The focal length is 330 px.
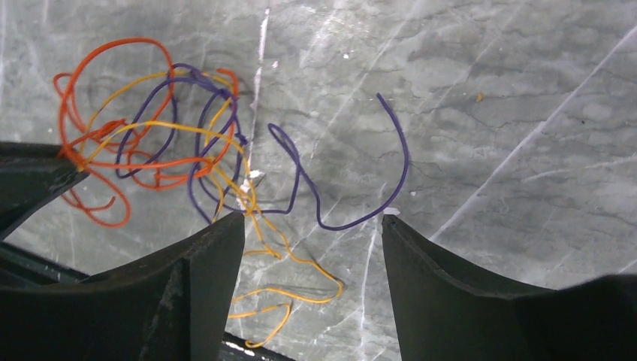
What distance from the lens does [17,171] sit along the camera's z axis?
139mm

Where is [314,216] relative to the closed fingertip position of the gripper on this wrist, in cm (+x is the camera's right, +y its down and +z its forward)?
(0.0, 0.3, 3.9)

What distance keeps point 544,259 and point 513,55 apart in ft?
0.33

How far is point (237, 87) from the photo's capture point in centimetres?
17.3

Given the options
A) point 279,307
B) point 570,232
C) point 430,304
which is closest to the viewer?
point 430,304

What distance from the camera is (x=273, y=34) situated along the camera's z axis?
160 mm

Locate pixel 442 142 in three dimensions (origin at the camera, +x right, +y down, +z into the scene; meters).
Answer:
(0.057, -0.017, 0.155)

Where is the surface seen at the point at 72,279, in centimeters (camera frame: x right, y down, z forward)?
(-21.0, 8.4, 26.9)

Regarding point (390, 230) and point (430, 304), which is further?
point (390, 230)

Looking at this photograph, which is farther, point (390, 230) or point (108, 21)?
point (108, 21)

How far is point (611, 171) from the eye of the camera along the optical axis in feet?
0.46

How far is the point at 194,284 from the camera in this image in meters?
0.09

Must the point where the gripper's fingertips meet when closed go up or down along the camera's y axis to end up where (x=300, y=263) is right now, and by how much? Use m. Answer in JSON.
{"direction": "down", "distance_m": 0.034}

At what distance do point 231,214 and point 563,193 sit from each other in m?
0.15

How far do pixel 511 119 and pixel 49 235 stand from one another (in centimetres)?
33.5

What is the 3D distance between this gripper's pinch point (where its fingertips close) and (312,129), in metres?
0.05

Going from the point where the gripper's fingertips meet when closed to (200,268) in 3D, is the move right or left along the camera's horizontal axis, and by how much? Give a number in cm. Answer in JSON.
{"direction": "left", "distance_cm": 3.1}

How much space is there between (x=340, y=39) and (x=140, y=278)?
0.420 feet

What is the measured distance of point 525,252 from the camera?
0.16 metres

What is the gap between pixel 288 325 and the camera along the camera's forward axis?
0.728 ft

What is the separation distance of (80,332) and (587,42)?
7.12 inches

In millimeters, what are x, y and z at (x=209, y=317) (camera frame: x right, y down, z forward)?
(-37, 44, 103)

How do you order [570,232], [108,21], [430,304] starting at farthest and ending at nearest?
1. [108,21]
2. [570,232]
3. [430,304]

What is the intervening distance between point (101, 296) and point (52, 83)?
0.22 meters

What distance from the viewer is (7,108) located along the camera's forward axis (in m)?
0.23

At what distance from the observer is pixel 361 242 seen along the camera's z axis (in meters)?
0.18
